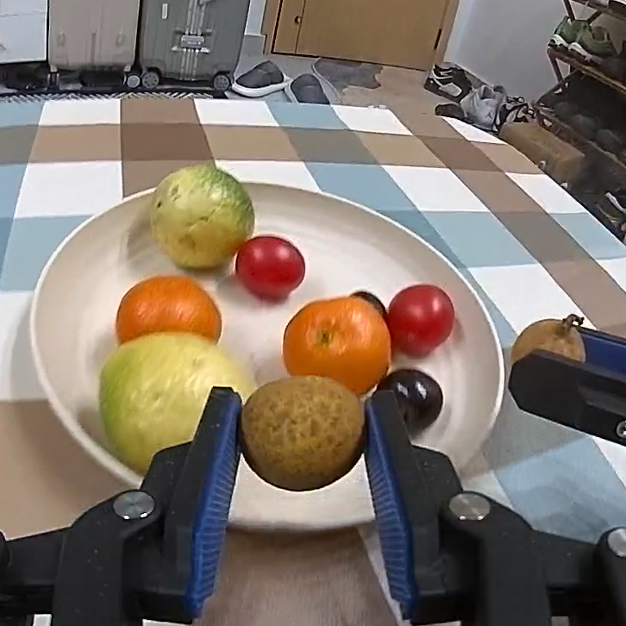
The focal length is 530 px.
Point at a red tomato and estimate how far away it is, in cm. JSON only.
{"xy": [419, 312], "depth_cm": 22.7}
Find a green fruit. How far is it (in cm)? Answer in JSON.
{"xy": [203, 210], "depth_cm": 23.1}
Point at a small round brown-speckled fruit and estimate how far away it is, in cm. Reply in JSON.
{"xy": [304, 425], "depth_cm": 10.6}
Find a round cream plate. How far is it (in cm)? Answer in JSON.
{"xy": [357, 250], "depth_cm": 28.9}
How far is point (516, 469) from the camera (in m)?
0.201
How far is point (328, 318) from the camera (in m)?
0.195
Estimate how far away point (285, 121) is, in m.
0.439
